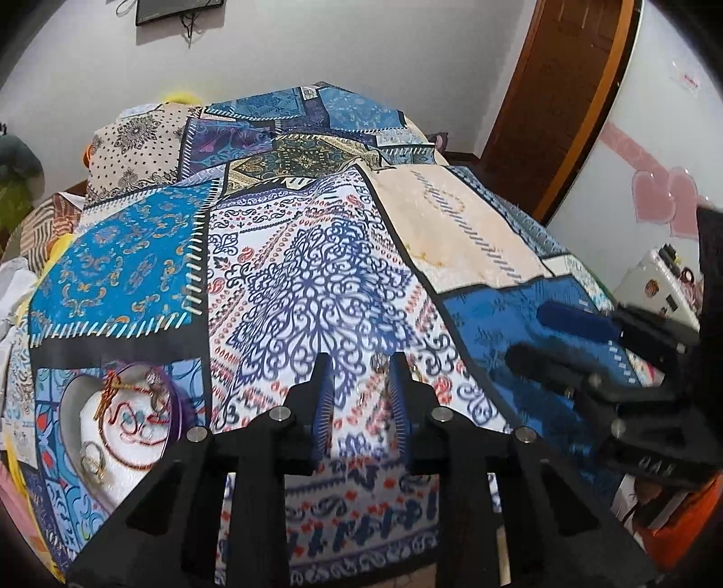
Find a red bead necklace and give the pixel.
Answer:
(111, 452)

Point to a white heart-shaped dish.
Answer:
[86, 434]

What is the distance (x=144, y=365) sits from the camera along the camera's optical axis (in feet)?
0.401

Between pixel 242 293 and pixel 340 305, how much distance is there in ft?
0.295

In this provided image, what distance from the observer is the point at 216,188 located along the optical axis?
319 millimetres

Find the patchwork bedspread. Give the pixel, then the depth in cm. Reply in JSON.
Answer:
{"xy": [316, 253], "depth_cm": 18.4}

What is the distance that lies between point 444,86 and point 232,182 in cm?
173.3

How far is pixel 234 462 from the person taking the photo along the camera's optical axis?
61 millimetres

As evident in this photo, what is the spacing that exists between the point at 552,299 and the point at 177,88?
1.500 metres

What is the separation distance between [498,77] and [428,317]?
223.4 centimetres

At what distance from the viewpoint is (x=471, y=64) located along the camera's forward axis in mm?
1274

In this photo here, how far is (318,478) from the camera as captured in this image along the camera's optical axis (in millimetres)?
102

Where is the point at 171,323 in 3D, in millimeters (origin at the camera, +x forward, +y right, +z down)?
(174, -146, 24)

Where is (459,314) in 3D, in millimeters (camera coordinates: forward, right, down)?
(172, 62, 14)

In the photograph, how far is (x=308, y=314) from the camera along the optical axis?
0.152 meters

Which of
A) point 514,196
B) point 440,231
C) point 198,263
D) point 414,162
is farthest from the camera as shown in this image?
point 514,196

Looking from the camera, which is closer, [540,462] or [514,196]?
[540,462]

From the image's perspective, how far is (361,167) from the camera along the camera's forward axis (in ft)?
0.932

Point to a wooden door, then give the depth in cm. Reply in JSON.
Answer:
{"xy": [564, 104], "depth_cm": 105.5}

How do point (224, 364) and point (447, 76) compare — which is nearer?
point (224, 364)

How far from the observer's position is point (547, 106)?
1.184 metres
